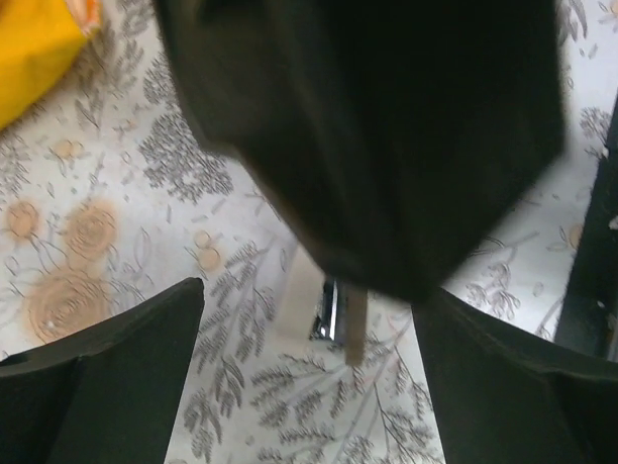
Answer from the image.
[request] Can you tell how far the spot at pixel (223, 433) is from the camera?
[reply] 18.7cm.
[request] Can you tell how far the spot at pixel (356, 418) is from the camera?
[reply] 18.5cm.
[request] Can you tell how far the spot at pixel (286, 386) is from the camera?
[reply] 18.9cm.
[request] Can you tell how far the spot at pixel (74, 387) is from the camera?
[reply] 7.1cm.
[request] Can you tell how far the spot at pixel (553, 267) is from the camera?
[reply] 19.4cm.
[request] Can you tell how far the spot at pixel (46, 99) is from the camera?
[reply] 22.8cm.
